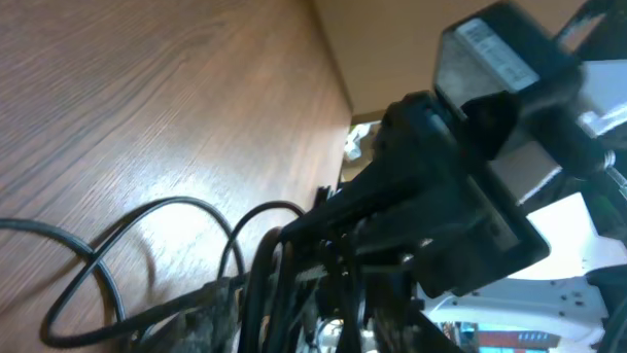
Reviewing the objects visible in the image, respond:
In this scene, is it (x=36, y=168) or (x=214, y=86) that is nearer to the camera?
(x=36, y=168)

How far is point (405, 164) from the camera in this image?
0.156 metres

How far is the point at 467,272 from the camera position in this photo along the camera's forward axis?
6.76 inches

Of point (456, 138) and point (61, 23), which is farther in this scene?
point (61, 23)

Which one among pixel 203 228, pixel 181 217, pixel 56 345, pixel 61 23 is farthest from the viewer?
pixel 203 228

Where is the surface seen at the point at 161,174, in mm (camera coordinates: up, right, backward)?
(2, -138, -300)

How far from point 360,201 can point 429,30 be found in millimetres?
696

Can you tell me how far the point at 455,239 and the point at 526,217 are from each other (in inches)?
1.49

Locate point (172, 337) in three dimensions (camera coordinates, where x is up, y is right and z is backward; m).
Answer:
(-0.030, -0.026, -0.061)

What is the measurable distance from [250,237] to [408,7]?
58.7 centimetres

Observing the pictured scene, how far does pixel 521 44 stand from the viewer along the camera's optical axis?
0.107 meters

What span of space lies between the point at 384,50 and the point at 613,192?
64.8cm

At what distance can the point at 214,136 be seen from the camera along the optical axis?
373 millimetres

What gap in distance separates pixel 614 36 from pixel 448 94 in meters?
0.080

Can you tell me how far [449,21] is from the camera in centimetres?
70.2

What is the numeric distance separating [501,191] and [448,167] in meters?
0.027

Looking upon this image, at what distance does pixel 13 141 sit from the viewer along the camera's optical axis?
0.666 ft

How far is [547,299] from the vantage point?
37.7 cm

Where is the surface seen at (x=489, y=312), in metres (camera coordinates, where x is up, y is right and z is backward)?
(-0.158, 0.205, -0.386)

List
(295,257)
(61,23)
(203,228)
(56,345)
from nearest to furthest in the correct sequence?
(295,257) < (56,345) < (61,23) < (203,228)

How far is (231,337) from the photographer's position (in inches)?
3.34

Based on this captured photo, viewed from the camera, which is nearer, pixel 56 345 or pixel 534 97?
pixel 534 97

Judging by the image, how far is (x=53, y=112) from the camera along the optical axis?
8.87 inches
